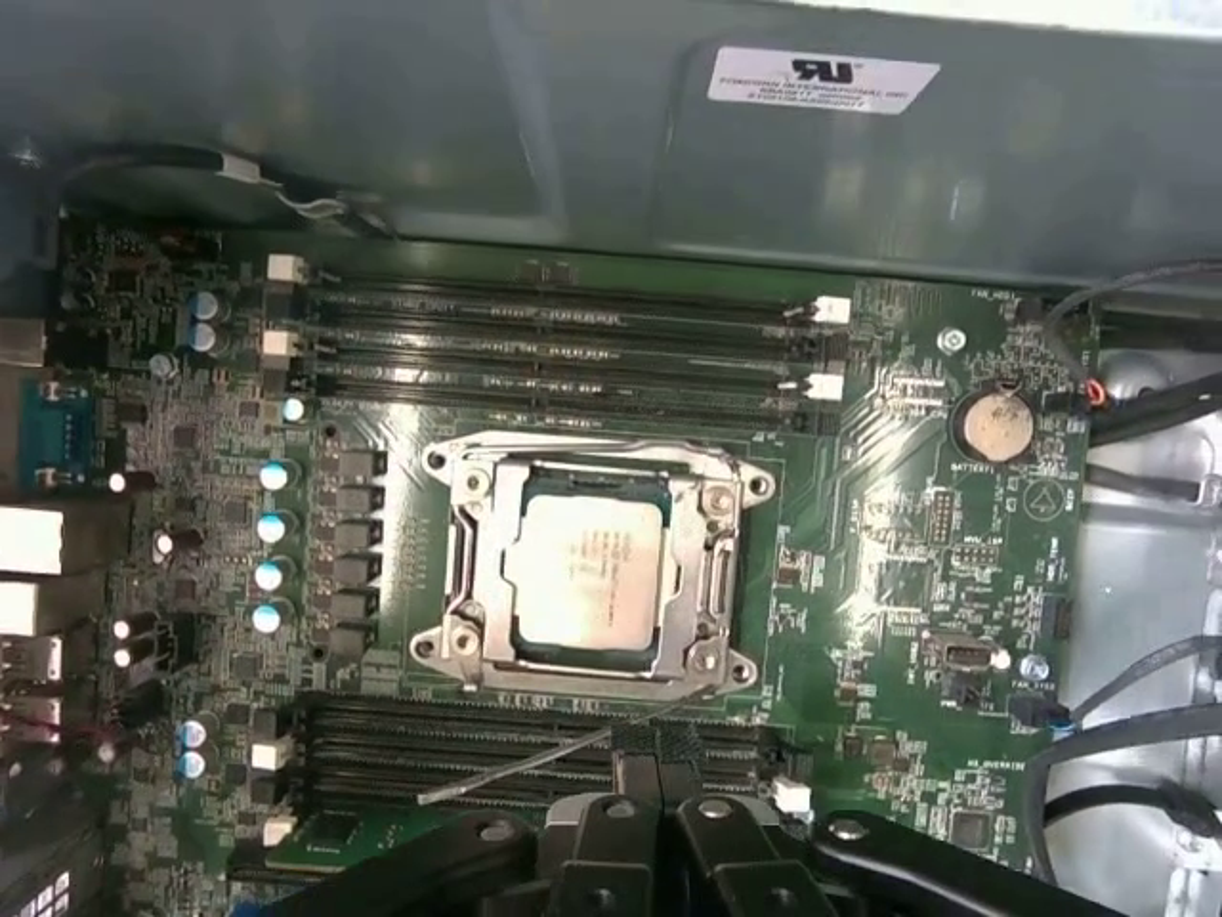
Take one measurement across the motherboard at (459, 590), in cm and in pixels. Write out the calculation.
Real size ~ 28.7 cm
Endpoints: (92, 567), (1069, 630)
Size in pixels = sqrt((1069 - 92)**2 + (630 - 567)**2) = 979 px
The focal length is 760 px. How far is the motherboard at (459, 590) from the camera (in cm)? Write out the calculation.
Distance = focal length * real size / size in pixels = 760 * 28.7 / 979 = 22.3 cm
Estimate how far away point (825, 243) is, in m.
0.201
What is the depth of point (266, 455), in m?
0.224
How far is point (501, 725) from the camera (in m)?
0.226
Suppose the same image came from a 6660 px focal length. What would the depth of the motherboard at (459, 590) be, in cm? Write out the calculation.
Distance = focal length * real size / size in pixels = 6660 * 28.7 / 979 = 195.2 cm
